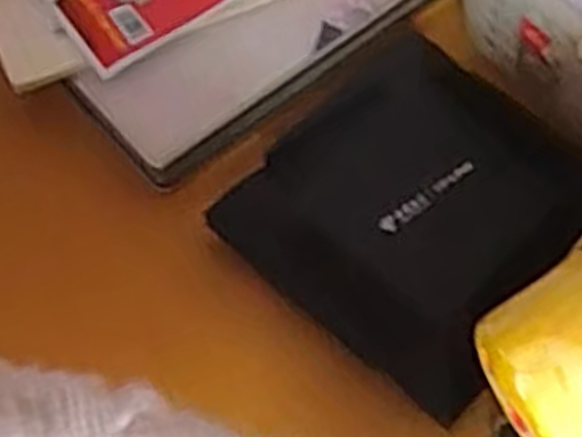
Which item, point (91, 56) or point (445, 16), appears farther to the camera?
point (445, 16)

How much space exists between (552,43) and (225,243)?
0.700 ft

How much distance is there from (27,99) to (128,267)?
11.8 centimetres

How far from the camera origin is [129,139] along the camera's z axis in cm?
61.3

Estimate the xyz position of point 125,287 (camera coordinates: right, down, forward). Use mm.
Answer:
(-102, 43, 648)

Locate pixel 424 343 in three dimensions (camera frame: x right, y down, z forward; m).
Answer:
(0.068, 0.064, 0.531)

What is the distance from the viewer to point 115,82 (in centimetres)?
62.0

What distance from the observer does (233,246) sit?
581 millimetres

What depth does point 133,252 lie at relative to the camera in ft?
2.09

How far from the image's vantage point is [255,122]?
0.62 metres

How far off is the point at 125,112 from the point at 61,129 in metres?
0.05

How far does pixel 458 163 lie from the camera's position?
0.57m

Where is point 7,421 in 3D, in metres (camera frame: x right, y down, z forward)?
(-0.078, 0.056, 0.294)

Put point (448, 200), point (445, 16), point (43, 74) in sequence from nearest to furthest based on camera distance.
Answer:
point (448, 200)
point (43, 74)
point (445, 16)

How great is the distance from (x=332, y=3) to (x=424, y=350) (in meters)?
0.23

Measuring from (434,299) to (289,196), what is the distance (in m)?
0.10

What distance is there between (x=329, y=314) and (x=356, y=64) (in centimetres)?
16.4

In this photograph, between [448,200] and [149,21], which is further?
[149,21]

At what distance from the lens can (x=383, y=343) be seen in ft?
1.80

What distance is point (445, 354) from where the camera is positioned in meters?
0.53

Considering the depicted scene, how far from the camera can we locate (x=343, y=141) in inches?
23.37

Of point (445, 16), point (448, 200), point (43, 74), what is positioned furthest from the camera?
point (445, 16)

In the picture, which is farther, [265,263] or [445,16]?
[445,16]
